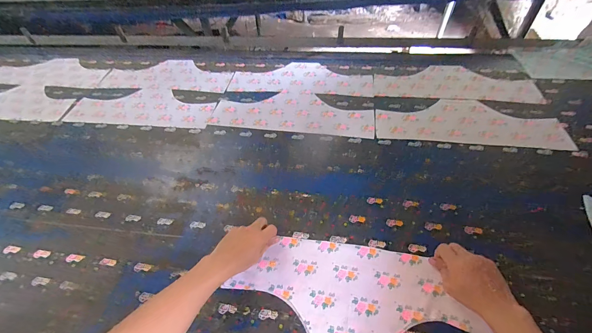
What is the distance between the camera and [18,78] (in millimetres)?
1105

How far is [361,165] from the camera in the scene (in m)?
0.667

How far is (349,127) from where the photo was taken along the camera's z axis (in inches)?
29.68

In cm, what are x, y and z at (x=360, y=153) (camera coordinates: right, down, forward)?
(16.5, -3.4, 69.2)

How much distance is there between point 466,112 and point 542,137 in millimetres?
180

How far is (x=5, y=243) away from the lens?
1.966ft

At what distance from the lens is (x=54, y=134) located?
864 mm

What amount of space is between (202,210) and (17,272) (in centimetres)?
37.5

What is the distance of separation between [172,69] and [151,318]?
92.6 centimetres

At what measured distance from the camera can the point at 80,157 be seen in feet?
2.515

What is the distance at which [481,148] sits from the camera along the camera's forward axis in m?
0.681

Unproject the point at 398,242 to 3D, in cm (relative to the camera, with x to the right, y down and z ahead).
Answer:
(20.5, 15.1, 54.2)

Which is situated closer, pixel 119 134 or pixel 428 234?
pixel 428 234

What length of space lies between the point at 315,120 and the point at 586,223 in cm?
62.5

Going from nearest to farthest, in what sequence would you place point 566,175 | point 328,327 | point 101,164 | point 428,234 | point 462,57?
1. point 328,327
2. point 428,234
3. point 566,175
4. point 101,164
5. point 462,57

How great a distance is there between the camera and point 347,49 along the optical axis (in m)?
1.056

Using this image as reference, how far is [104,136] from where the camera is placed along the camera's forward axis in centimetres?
82.3

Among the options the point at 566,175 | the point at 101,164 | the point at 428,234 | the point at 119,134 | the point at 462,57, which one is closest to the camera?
the point at 428,234

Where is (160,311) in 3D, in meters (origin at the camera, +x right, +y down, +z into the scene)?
(-0.178, 0.191, 0.358)

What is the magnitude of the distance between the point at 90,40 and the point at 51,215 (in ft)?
3.730

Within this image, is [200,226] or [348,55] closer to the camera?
[200,226]

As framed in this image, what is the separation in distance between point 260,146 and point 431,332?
1.754 ft

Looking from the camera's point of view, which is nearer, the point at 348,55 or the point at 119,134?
the point at 119,134
